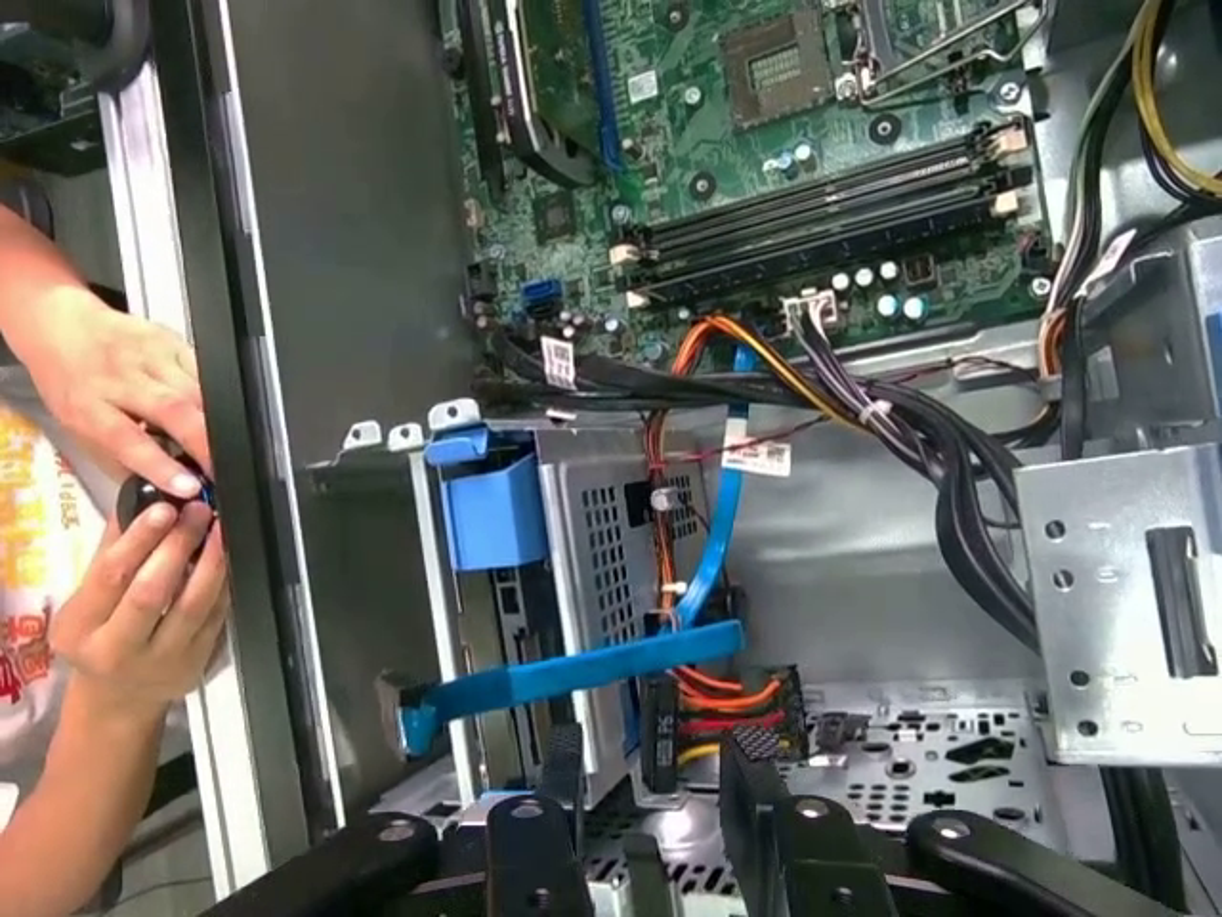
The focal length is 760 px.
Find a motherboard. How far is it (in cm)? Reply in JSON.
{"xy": [676, 161], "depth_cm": 32.9}
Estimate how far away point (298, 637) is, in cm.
22.9
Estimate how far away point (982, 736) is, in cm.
27.1
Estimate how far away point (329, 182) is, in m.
0.276
